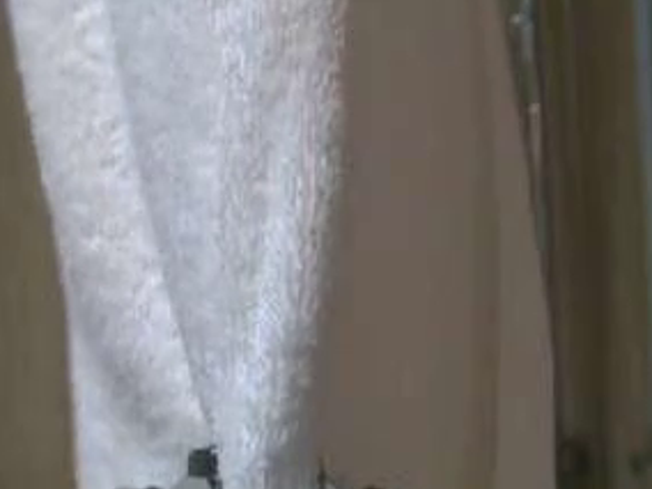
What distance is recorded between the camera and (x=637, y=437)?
88.8 cm

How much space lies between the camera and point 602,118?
921 mm

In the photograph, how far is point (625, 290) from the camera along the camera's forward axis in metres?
0.899

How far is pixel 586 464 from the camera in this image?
3.084 ft

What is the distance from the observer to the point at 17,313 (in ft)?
3.171

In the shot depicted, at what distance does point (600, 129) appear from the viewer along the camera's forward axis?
0.923m

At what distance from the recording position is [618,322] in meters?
0.906
